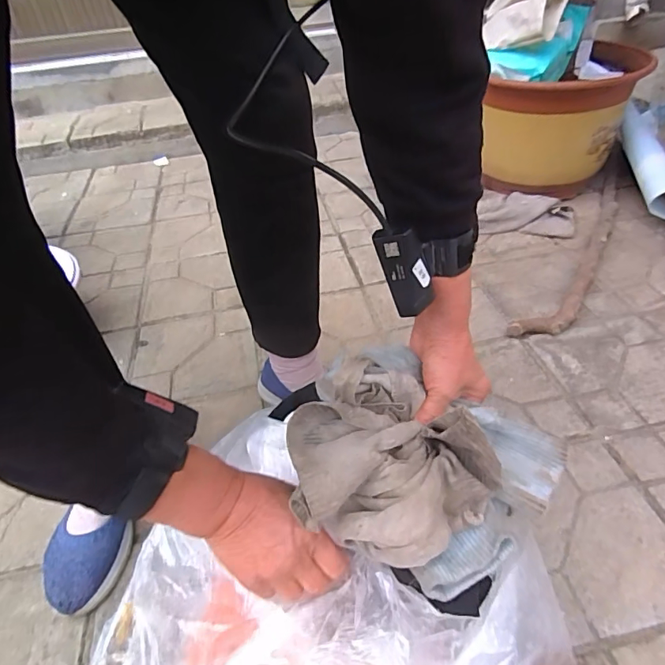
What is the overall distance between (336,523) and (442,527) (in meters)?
0.082

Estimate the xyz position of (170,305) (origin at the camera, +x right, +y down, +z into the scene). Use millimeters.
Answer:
(-357, -60, 1035)

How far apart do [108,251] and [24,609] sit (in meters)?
0.869

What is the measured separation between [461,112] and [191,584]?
0.472 m

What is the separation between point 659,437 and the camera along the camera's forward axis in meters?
0.696

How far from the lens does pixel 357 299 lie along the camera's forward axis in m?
1.007

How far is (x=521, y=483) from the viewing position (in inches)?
15.96

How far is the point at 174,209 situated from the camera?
4.534 feet

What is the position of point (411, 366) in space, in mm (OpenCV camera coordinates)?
(79, 33, 466)

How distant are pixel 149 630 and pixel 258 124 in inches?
19.42

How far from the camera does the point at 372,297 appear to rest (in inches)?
39.41

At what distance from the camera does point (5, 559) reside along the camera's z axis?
0.626 m

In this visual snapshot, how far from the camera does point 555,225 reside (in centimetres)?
117.0

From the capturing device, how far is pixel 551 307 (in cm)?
94.2

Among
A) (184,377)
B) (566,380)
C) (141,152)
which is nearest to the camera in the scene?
(566,380)

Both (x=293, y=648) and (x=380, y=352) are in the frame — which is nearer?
(x=293, y=648)

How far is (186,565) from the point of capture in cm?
47.0

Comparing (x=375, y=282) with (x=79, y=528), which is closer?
(x=79, y=528)

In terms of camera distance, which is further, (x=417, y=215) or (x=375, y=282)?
(x=375, y=282)

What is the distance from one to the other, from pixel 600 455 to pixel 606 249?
0.615 m

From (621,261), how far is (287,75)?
912 mm

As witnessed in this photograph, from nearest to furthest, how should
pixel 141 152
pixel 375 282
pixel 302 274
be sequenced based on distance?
pixel 302 274
pixel 375 282
pixel 141 152

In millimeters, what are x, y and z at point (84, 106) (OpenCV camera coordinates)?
(-951, -867, 1795)
